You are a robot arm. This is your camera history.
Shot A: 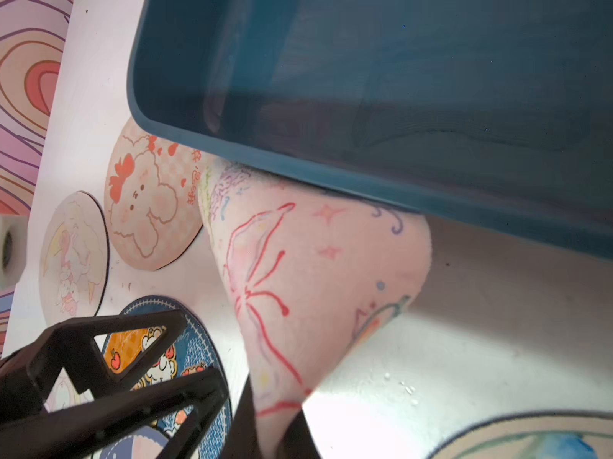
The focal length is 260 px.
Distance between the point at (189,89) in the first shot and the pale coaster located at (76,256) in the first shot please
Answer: 0.273 m
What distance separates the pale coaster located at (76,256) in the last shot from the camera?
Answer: 0.299 m
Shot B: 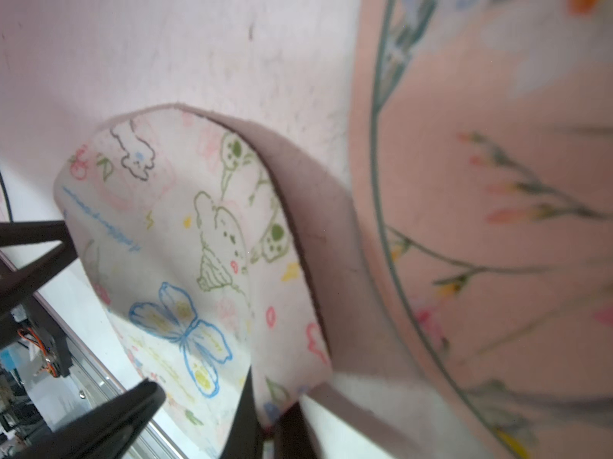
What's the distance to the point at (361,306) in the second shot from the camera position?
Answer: 0.077 m
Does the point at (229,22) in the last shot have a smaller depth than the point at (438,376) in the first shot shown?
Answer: yes
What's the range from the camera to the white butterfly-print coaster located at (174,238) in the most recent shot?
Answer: 0.095 m
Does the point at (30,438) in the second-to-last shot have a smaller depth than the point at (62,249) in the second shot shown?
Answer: yes
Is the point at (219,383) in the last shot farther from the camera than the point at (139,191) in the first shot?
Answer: no
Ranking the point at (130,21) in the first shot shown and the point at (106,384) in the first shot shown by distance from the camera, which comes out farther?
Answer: the point at (130,21) in the first shot shown
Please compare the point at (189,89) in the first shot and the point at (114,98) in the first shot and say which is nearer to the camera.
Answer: the point at (189,89) in the first shot
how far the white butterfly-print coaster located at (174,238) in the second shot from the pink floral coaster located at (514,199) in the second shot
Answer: 0.099 m
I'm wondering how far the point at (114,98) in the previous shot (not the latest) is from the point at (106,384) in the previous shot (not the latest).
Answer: 0.317 m
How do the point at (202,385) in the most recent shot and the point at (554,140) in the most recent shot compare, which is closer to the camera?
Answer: the point at (554,140) in the most recent shot
